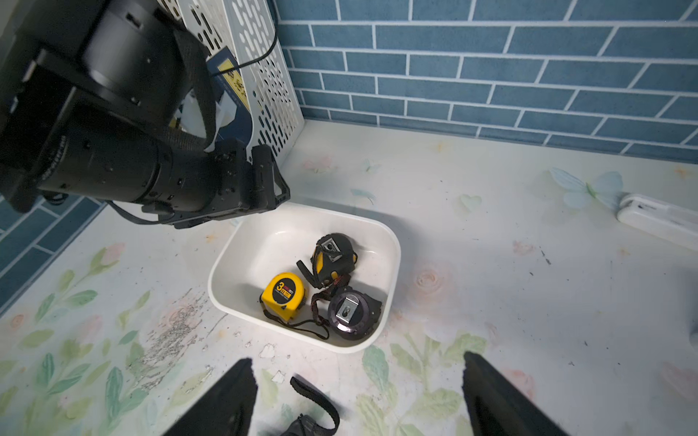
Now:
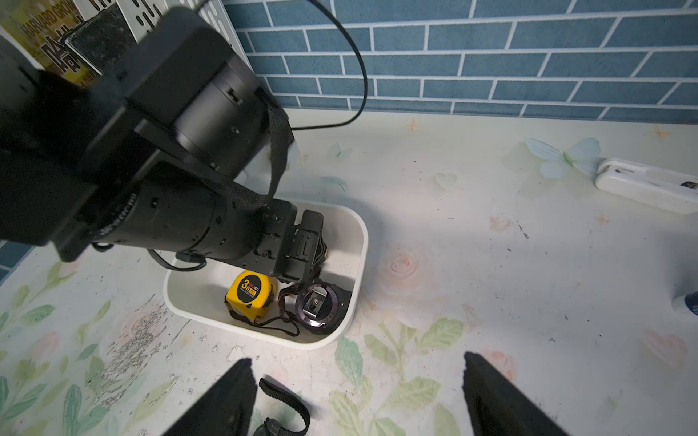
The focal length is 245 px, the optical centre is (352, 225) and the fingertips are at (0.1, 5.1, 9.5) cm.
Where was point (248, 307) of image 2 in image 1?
[283, 308]
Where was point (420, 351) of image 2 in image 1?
[443, 363]
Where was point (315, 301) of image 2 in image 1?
[347, 307]
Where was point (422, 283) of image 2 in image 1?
[447, 299]
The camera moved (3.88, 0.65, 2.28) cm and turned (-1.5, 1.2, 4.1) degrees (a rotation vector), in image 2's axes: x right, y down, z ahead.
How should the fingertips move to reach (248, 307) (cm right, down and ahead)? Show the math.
Same point in image 1: (283, 308)
Lens distortion: small
With the camera's turn undone = (283, 308) rotated by (1.5, -1.2, -4.1) degrees = (284, 306)
Shift in x = 284 − 248 = 36 px
Pixels from centre = 284 − 352 = -68 px
Depth = (focal length × move right − pixels from centre × move ahead) ÷ shift = (245 × 3.88 − (-68) × 2.28) ÷ 36 = (950.6 − (-155.04)) ÷ 36 = 1105.64 ÷ 36 = 30.7 cm
Right of the camera ≈ -13.0 cm
Down from the camera ≈ 9.6 cm
Offset = (right, down, depth) − fingertips = (-13.0, 9.6, 30.7) − (0.1, 5.1, 9.5) = (-13.1, 4.5, 21.2) cm
Is that point where the fingertips would close? no
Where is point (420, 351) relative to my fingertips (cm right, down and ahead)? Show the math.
Same point in image 1: (443, 363)
Lens distortion: small
With the camera's turn undone = (443, 363) rotated by (1.5, -1.2, -4.1) degrees = (445, 347)
Shift in x = 445 − 420 = 25 px
Pixels from centre = 445 − 352 = 93 px
Depth = (focal length × move right − pixels from centre × move ahead) ÷ shift = (245 × 3.88 − 93 × 2.28) ÷ 25 = (950.6 − 212.04) ÷ 25 = 738.56 ÷ 25 = 29.5 cm
Right of the camera ≈ 8.2 cm
Down from the camera ≈ 14.1 cm
Offset = (right, down, depth) − fingertips = (8.2, 14.1, 29.5) − (0.1, 5.1, 9.5) = (8.1, 9.0, 20.0) cm
Is that point where the fingertips would close? no
